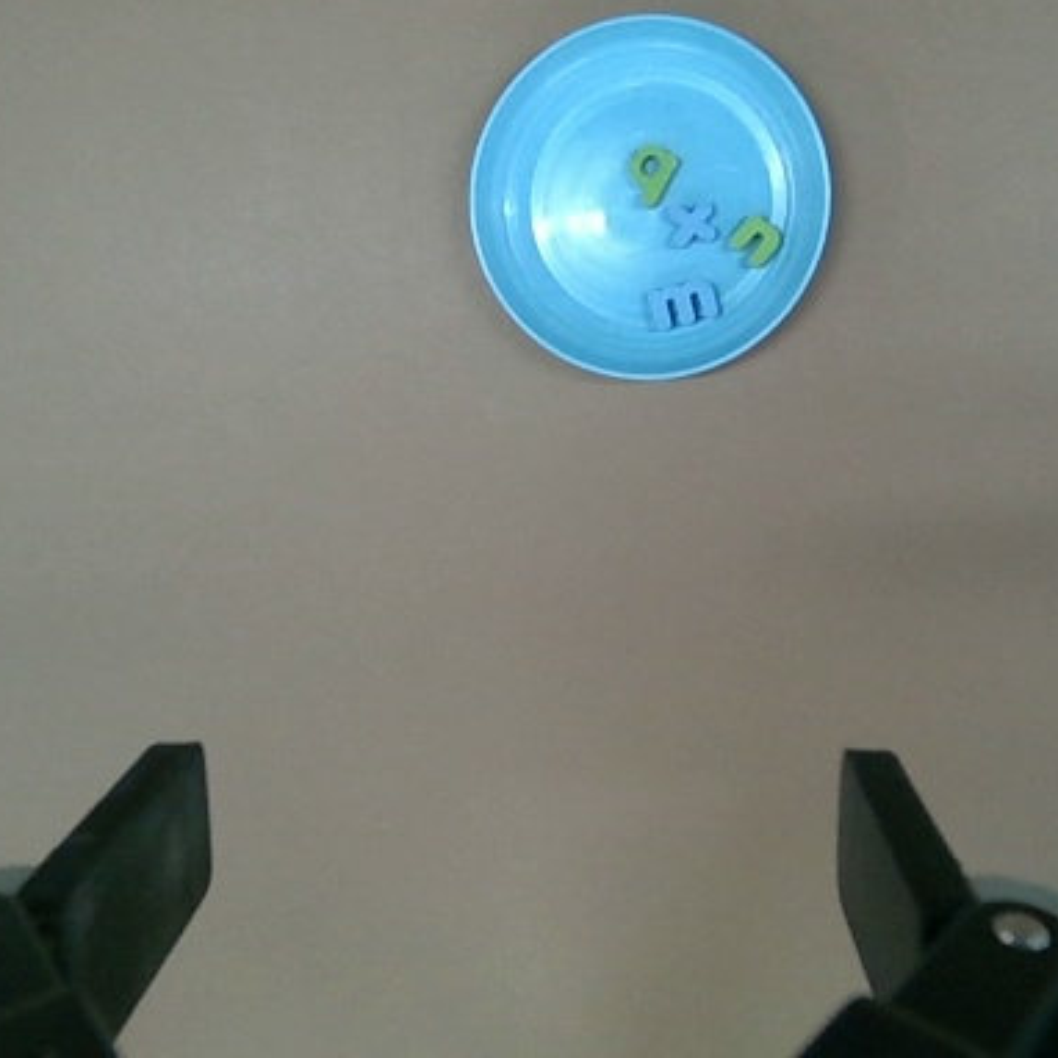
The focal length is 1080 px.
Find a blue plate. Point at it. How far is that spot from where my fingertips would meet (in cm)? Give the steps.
Where the fingertips would meet: pixel (523, 811), depth ≈ 16.4 cm
Blue plate: pixel (652, 159), depth ≈ 60.8 cm
Ahead = object depth − fingertip depth = 60.8 − 16.4 = 44.4 cm
Right of the fingertips ≈ 4.5 cm
Down from the fingertips ≈ -20.1 cm
Straight-line distance = √(ahead² + right² + down²) = √(44.4² + 4.5² + (-20.1)²) = 48.9 cm
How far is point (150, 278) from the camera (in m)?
0.65
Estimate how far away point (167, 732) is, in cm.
68.3
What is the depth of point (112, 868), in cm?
12.1
